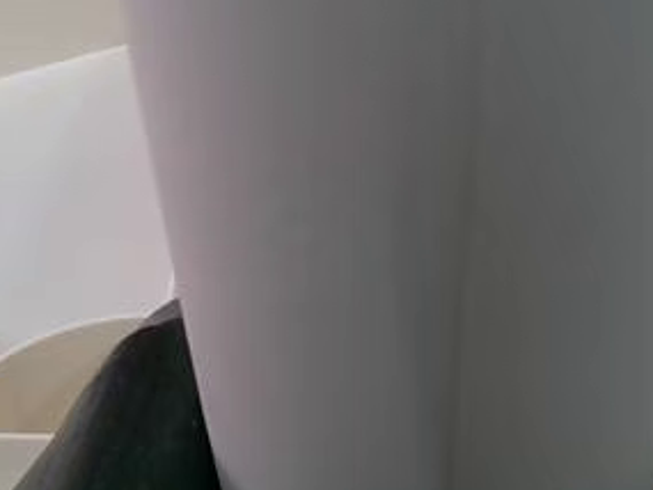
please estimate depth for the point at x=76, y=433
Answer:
About 64 millimeters.
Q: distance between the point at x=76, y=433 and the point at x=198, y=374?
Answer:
About 9 millimeters.
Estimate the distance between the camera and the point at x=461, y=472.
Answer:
About 57 millimeters.
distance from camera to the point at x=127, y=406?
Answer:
About 65 millimeters.
